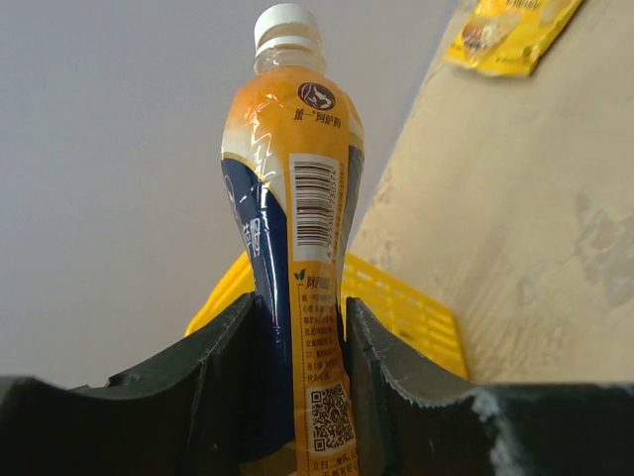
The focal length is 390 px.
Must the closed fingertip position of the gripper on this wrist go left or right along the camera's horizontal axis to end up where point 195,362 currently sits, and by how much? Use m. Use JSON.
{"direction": "left", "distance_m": 0.019}

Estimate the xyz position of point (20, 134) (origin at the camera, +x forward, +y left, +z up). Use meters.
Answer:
(0.495, 0.393, 0.138)

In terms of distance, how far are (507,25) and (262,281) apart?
57.0 centimetres

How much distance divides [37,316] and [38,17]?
0.403m

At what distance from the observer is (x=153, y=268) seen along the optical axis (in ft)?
2.001

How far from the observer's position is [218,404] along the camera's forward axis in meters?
0.085

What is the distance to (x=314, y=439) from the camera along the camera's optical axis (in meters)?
0.104

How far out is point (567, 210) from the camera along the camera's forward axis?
0.381 metres

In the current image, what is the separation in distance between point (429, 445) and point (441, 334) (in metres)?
0.390

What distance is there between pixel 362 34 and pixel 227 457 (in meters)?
0.677

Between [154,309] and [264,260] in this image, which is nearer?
[264,260]

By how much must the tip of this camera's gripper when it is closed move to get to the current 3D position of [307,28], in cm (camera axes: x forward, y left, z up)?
(1.1, -0.2, 11.3)

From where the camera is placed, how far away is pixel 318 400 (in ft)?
0.353

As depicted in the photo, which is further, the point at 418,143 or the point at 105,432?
the point at 418,143

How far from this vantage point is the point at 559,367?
34.0cm

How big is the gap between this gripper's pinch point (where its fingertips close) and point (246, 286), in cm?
30.7

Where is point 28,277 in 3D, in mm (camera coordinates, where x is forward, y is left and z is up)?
(548, 424, -52)

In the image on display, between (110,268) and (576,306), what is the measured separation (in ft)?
1.983

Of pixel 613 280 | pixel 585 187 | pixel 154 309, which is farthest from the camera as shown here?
pixel 154 309

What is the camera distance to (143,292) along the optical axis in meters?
0.613

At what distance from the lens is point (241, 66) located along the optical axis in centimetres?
58.0

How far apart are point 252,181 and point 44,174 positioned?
1.766ft

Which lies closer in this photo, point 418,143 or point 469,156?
point 469,156

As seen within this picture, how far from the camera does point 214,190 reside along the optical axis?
2.016ft

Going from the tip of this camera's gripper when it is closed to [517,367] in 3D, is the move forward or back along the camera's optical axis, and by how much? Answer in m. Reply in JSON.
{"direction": "forward", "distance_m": 0.224}

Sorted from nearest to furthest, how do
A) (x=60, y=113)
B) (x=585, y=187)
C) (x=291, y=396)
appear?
(x=291, y=396) → (x=585, y=187) → (x=60, y=113)

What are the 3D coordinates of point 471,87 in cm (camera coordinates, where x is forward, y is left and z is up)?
(56.6, -21.8, 22.6)
